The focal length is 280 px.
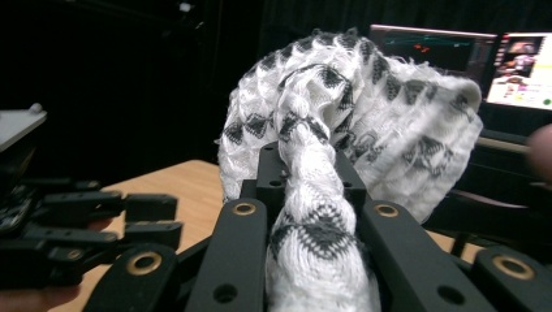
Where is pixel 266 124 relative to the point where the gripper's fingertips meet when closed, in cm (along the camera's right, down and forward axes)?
(-1.3, -2.1, 1.8)

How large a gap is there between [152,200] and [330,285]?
0.672 ft

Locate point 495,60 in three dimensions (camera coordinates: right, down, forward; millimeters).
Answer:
(1076, -468, 1374)

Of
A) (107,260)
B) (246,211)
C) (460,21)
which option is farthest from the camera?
(460,21)

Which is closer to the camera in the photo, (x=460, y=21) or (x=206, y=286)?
(x=206, y=286)

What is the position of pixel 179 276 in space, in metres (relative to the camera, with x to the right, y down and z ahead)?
(-0.021, 0.026, 0.061)

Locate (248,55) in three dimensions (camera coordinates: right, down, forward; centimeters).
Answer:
(-15.0, -55.1, 154.5)

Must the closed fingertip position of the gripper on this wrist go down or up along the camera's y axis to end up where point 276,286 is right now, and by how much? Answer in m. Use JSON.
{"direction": "down", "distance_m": 0.021}

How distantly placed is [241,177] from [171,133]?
1.572 m

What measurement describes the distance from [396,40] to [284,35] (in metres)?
0.618

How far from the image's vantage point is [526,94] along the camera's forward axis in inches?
51.36

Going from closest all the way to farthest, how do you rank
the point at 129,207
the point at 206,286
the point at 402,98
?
the point at 206,286
the point at 402,98
the point at 129,207

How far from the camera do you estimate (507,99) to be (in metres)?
1.355

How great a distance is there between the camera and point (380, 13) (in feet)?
6.254

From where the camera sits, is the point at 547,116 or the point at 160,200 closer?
the point at 160,200

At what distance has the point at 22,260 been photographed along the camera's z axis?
5.92 inches

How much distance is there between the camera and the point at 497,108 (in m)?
1.388

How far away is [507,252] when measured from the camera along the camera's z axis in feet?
0.196

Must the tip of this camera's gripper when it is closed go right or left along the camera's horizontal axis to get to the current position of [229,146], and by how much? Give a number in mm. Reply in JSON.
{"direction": "left", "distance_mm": 31}

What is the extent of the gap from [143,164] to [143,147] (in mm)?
91

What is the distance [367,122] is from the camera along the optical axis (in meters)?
0.149

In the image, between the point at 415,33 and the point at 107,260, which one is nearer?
the point at 107,260

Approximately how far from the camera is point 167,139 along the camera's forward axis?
5.184 ft

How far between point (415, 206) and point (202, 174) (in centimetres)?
62.7

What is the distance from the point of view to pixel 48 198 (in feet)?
0.660

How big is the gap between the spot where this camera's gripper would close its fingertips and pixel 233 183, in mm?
38

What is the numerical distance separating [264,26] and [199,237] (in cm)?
137.9
